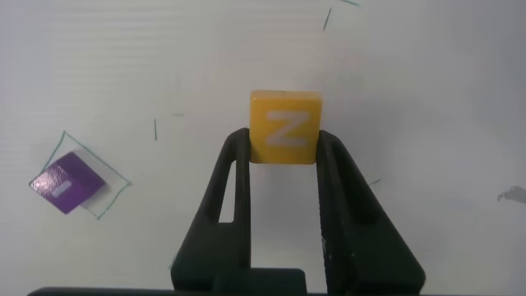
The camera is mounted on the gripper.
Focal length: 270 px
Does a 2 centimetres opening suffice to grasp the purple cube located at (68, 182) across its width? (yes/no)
no
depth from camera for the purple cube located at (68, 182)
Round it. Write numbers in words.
seventeen centimetres
